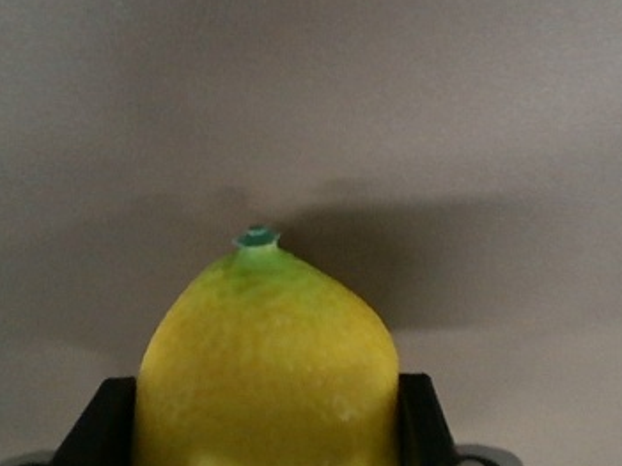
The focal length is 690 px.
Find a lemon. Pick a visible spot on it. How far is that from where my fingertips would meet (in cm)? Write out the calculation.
Where the fingertips would meet: pixel (267, 401), depth ≈ 16.4 cm
Lemon: pixel (266, 449), depth ≈ 12.9 cm
Ahead = object depth − fingertip depth = 12.9 − 16.4 = -3.5 cm
Right of the fingertips ≈ 0.2 cm
Down from the fingertips ≈ -0.4 cm
Distance = √(ahead² + right² + down²) = √((-3.5)² + 0.2² + (-0.4)²) = 3.5 cm
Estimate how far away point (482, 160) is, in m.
0.154
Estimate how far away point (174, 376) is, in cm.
13.8
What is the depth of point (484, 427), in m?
0.203
